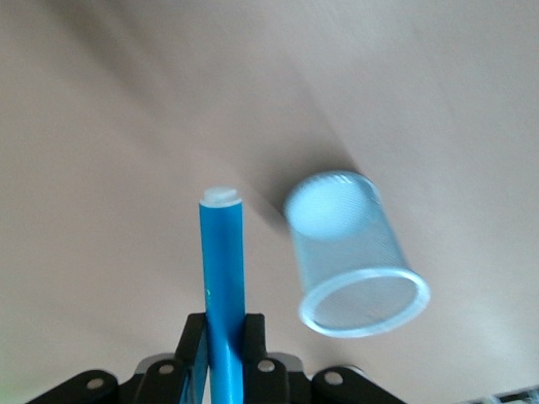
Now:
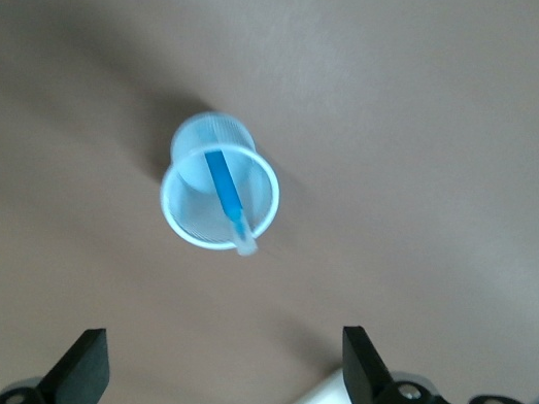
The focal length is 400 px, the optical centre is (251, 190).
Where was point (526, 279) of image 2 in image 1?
[523, 338]
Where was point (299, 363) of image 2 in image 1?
[307, 359]
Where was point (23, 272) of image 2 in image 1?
[80, 260]
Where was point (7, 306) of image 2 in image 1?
[51, 282]
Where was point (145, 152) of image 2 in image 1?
[264, 190]
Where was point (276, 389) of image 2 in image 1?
hidden
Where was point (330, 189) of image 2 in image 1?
[419, 254]
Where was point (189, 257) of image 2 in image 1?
[257, 278]
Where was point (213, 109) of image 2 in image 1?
[356, 170]
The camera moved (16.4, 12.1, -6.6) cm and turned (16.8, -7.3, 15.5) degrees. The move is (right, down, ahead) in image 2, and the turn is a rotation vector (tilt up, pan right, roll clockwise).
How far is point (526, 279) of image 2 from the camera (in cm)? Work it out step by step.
Match in image 1: (523, 338)
Lens distortion: small
With the camera's turn undone = (523, 338) rotated by (-16.8, 7.3, -15.5) degrees = (714, 404)
Shift in x = 714 − 526 = 188 px
Pixels from centre = 714 − 251 = 463 px
Depth = (focal length × move right − pixels from centre × move ahead) / shift = (400 × 16.4 − 463 × (-6.6)) / 188 = (6560 − (-3055.8)) / 188 = 9615.8 / 188 = 51.1 cm
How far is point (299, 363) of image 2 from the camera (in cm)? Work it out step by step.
Match in image 1: (307, 359)
Lens distortion: small
With the camera's turn undone = (307, 359) rotated by (-16.8, 7.3, -15.5) degrees = (448, 495)
Shift in x = 448 − 299 = 149 px
Pixels from centre = 448 − 251 = 197 px
Depth = (focal length × move right − pixels from centre × move ahead) / shift = (400 × 16.4 − 197 × (-6.6)) / 149 = (6560 − (-1300.2)) / 149 = 7860.2 / 149 = 52.8 cm
